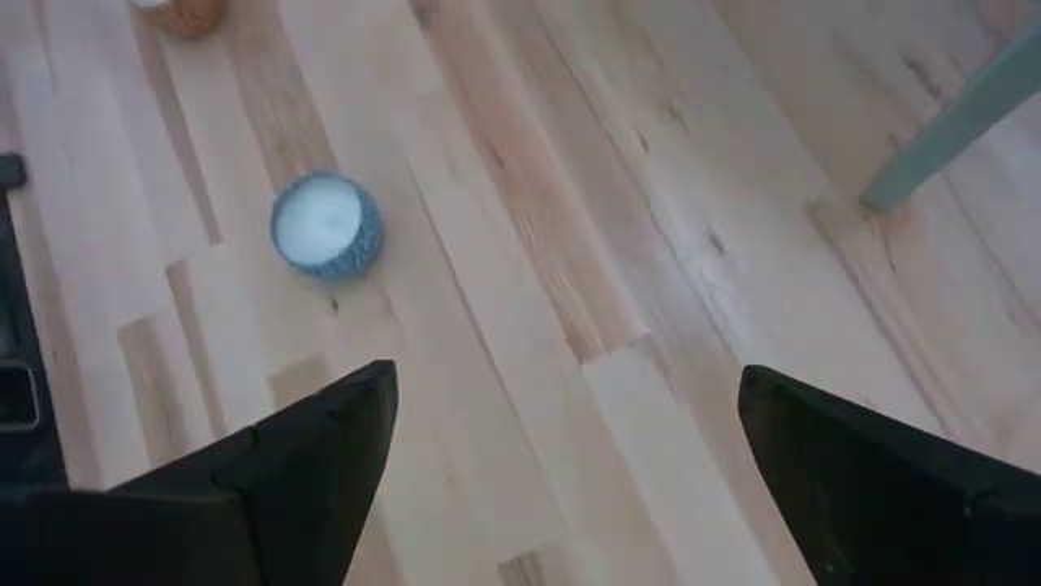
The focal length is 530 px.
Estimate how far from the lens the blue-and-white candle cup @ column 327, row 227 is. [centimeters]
30.7

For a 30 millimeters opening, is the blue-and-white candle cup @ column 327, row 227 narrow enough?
no

